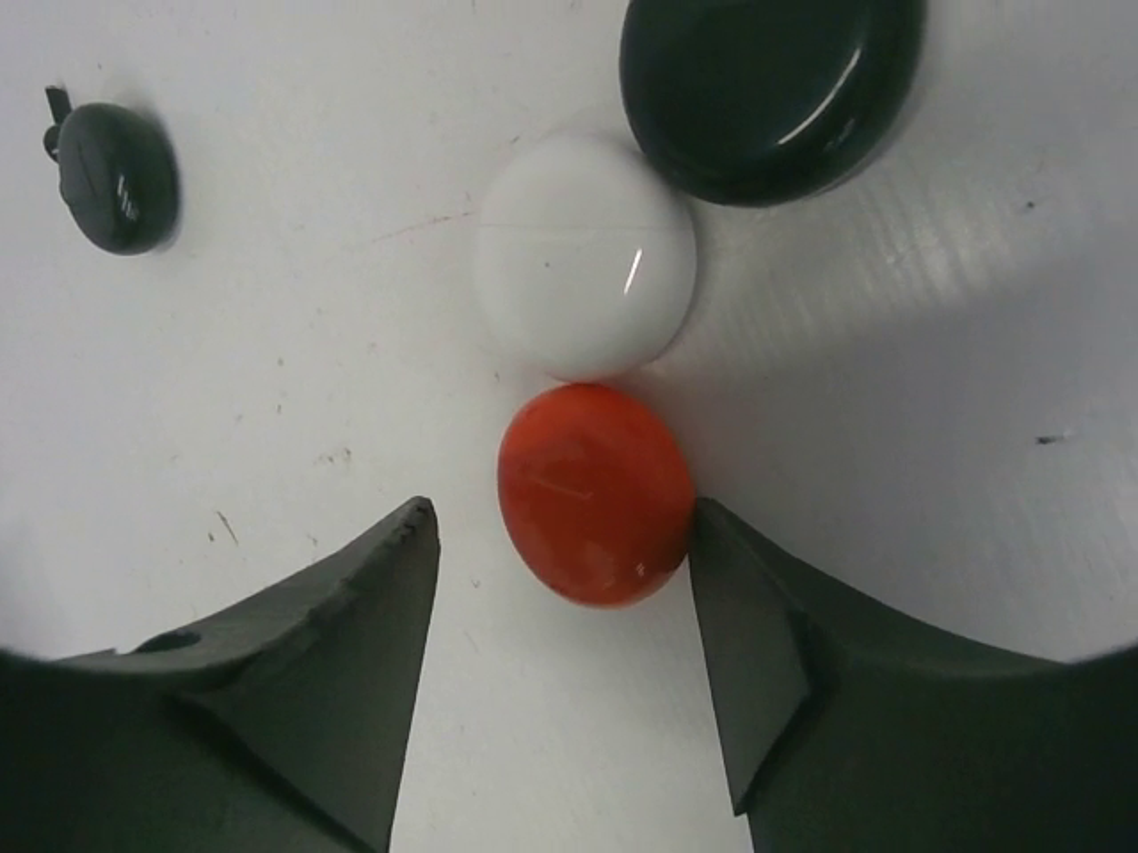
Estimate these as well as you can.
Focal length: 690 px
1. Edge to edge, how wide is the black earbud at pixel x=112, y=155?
~3.8 cm
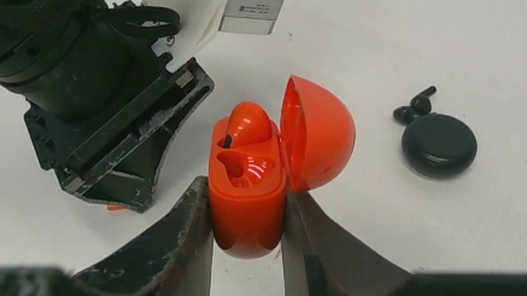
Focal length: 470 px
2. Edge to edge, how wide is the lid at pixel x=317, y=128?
~2.1 cm
